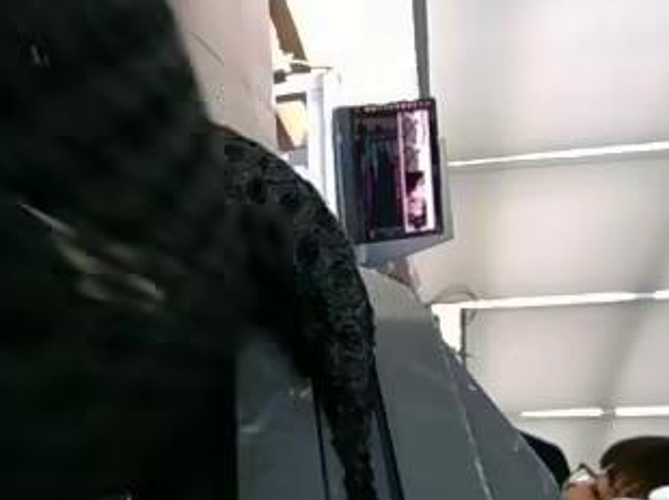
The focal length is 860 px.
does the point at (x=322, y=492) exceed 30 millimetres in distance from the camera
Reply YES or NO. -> YES
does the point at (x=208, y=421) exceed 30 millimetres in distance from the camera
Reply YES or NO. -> YES
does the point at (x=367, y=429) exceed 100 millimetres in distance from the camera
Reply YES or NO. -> NO
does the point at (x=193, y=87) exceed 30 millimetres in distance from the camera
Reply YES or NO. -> YES
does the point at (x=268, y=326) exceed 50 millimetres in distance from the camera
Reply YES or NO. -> YES
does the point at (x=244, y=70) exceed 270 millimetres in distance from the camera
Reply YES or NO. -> YES
